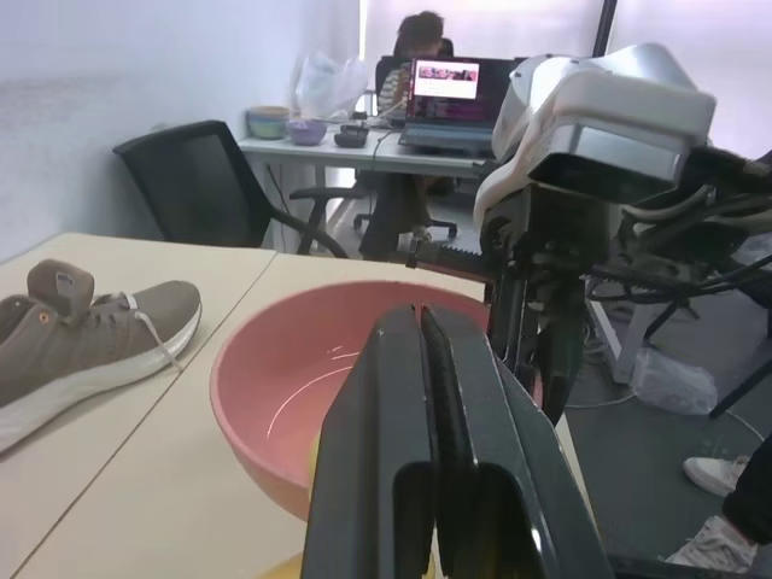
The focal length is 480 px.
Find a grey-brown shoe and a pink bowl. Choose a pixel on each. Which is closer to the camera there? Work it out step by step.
Grey-brown shoe: at (86, 343), depth ~ 41.5 cm
Pink bowl: at (270, 398), depth ~ 25.0 cm
Depths: 25.0 < 41.5
Closer to the camera: pink bowl
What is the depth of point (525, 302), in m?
0.201
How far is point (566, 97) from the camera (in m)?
0.138
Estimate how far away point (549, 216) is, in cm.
19.4
